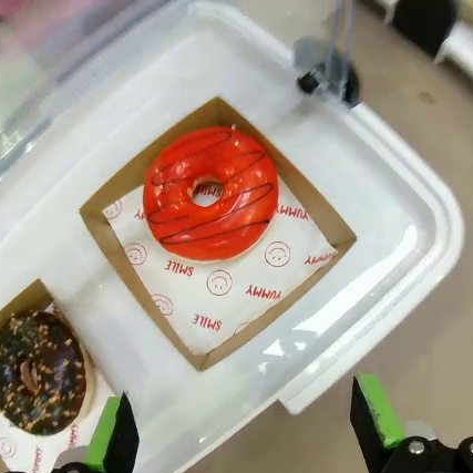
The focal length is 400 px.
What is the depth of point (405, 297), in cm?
24.0
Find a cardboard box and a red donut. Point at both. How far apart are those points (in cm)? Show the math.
Cardboard box: at (215, 113), depth ≈ 27.3 cm
Red donut: at (223, 155), depth ≈ 25.4 cm
Difference across the image ≈ 3.8 cm
Depth difference = 27.3 - 25.4 = 1.9 cm
Distance = √(difference across the image² + depth difference²) = √(3.8² + 1.9²) = 4.2 cm
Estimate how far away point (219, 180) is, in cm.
25.8
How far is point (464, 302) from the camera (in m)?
0.257
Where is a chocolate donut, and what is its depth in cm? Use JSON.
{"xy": [38, 364], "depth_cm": 24.6}
